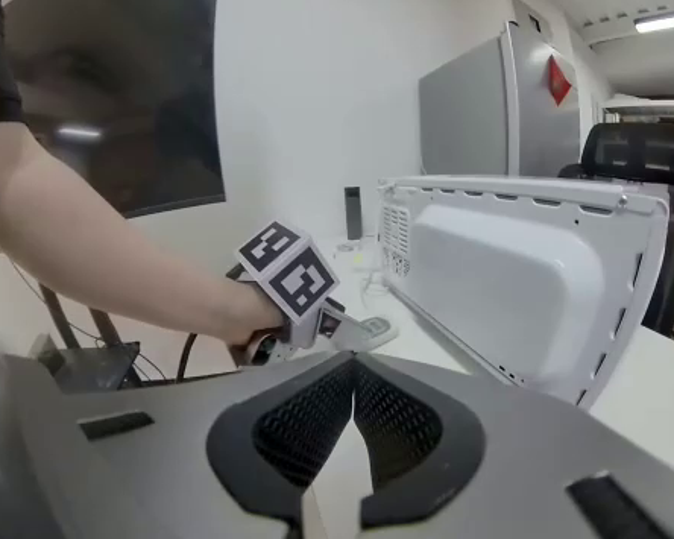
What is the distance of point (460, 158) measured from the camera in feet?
2.447

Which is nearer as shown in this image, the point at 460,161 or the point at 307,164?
the point at 460,161

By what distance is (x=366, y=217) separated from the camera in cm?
104.7

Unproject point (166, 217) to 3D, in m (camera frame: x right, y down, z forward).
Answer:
(-0.699, -0.186, 0.810)

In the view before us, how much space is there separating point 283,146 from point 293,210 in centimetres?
27.1

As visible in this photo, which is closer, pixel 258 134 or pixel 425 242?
pixel 425 242

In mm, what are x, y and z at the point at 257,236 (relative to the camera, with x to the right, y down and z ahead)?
(-92, -37, 257)

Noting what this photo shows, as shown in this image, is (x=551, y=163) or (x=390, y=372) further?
(x=551, y=163)

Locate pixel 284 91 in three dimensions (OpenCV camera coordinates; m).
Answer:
(-0.228, -0.708, 0.753)

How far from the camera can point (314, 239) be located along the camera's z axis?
100.6 cm

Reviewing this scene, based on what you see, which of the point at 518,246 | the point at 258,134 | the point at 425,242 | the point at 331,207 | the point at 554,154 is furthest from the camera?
the point at 331,207

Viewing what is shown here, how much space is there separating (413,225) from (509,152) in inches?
21.28

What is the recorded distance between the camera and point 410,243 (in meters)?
0.377

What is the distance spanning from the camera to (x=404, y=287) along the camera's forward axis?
451 mm

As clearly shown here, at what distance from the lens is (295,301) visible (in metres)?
0.236

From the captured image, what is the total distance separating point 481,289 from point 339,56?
1070 mm

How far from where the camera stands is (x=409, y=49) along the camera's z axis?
2.503ft

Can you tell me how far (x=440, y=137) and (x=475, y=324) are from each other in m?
0.884

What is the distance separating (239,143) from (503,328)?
3.257ft

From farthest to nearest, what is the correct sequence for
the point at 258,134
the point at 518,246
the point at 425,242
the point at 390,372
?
the point at 258,134, the point at 425,242, the point at 518,246, the point at 390,372

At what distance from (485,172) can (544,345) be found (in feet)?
2.349

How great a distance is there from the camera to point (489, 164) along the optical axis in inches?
24.55

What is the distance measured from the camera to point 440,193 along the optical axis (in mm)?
284
